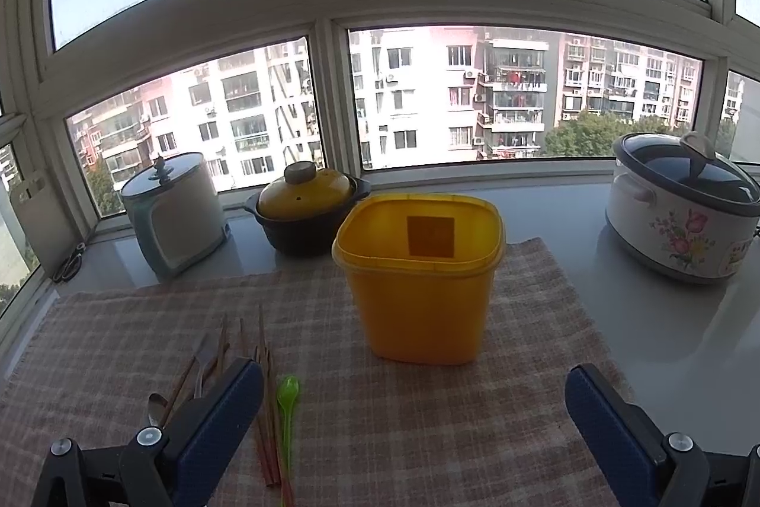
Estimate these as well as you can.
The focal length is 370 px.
If the robot picked up the container @ (453, 234), it would carry it to the rice cooker @ (683, 207) by moving it to the right in the frame.
direction to move the rice cooker @ (683, 207) to reach the yellow lid @ (305, 191), left or right: left
